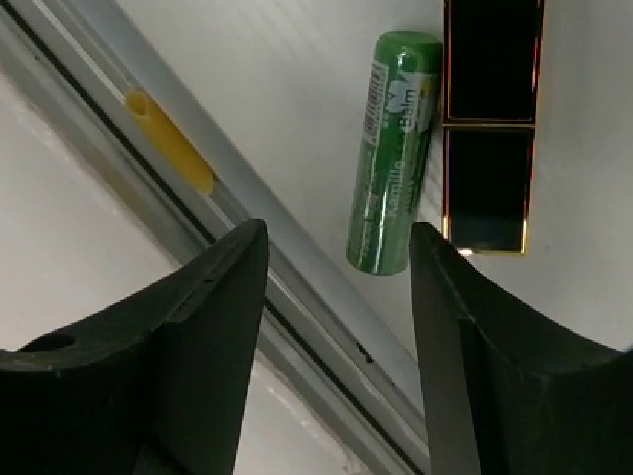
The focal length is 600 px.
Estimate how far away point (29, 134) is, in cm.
19.2
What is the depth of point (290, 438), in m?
0.226
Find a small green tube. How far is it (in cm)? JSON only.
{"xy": [405, 75], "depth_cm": 15.0}
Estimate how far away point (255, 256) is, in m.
0.133
